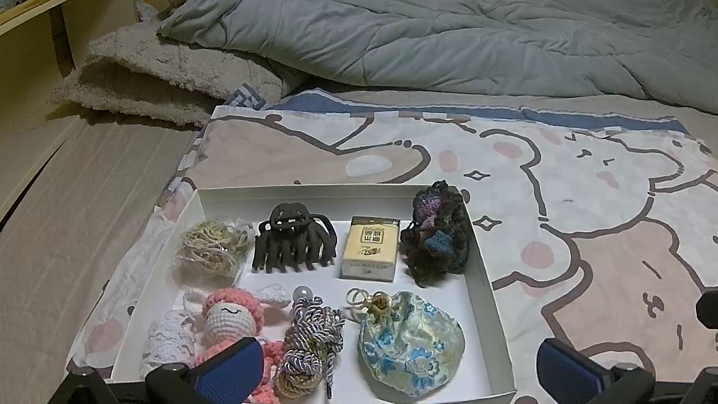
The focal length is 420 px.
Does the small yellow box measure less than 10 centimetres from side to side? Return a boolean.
True
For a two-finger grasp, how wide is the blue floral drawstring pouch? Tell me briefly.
My estimate is 9.8 centimetres.
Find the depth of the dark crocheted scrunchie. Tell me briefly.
Roughly 40.6 centimetres from the viewpoint.
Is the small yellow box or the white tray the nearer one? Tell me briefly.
The white tray sits closer.
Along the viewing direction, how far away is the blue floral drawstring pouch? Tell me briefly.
32.8 centimetres from the camera.
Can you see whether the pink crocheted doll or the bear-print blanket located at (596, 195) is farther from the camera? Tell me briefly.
the bear-print blanket
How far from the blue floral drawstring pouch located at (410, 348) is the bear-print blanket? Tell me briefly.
About 39.4 centimetres.
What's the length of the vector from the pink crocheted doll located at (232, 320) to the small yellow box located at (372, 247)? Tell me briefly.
I get 16.2 centimetres.
